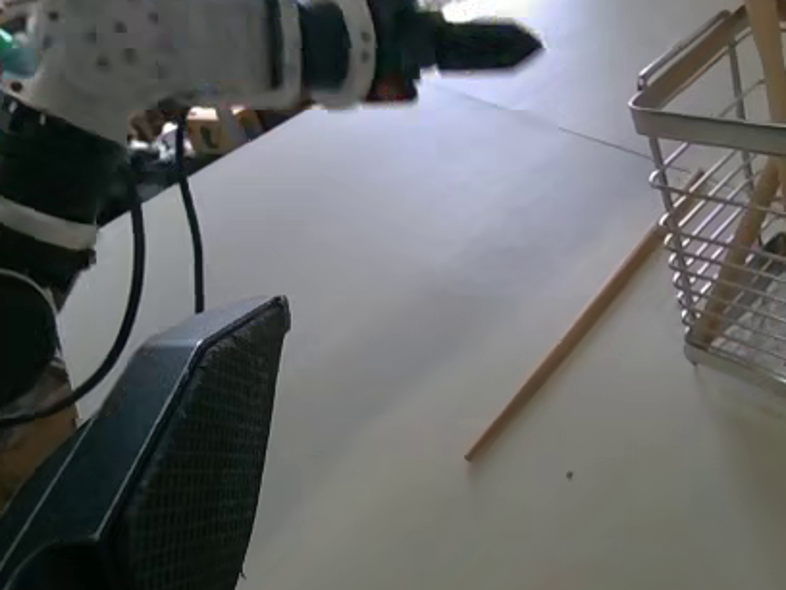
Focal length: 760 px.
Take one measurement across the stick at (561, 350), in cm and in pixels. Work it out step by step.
Real size ≈ 16.1 cm
Opposite edges: (469, 462), (702, 182)
Apparent size = √((702 − 469)² + (462 − 182)²) = 364 px
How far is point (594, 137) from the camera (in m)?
0.543
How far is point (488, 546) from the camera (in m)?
0.310
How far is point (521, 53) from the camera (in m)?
0.420
